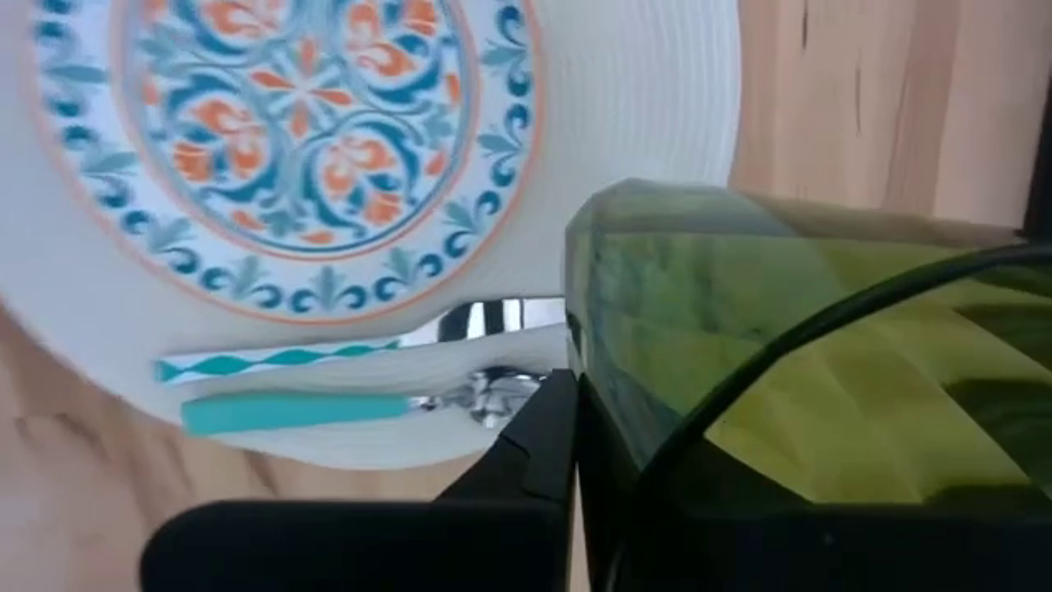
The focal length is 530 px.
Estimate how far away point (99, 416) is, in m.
0.270
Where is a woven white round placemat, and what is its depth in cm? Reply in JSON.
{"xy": [641, 74], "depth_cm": 24.1}
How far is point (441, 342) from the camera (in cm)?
26.9
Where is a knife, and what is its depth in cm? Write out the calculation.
Position in the image: (502, 314)
Edge pixels: (154, 375), (562, 305)
Span in the image = √((562 − 154)² + (375 − 305)²) = 414 px
Physical span ≈ 20.2 cm
Depth = focal length × physical span / span in the image = 530 × 20.2 / 414 = 25.9 cm
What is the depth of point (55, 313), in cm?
25.1
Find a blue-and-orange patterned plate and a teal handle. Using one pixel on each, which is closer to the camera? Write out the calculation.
Blue-and-orange patterned plate: at (293, 134), depth ≈ 23.3 cm
Teal handle: at (253, 410), depth ≈ 26.2 cm
Depths: 23.3 < 26.2
Closer: blue-and-orange patterned plate
